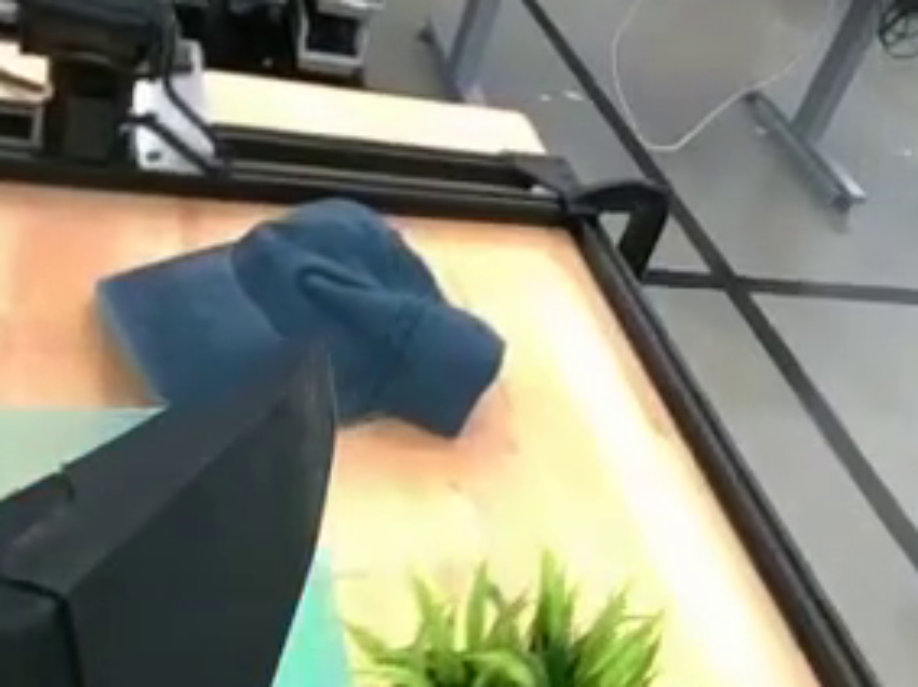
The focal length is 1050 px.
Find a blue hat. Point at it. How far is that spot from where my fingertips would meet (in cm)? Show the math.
Where the fingertips would meet: at (644, 382), depth ≈ 10.9 cm
Blue hat: at (319, 283), depth ≈ 59.3 cm
Ahead = object depth − fingertip depth = 59.3 − 10.9 = 48.4 cm
Right of the fingertips ≈ -13.7 cm
Down from the fingertips ≈ 2.6 cm
Straight-line distance = √(ahead² + right² + down²) = √(48.4² + (-13.7)² + 2.6²) = 50.4 cm
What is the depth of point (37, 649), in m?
0.056
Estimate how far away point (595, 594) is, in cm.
55.0
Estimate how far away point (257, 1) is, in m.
2.306
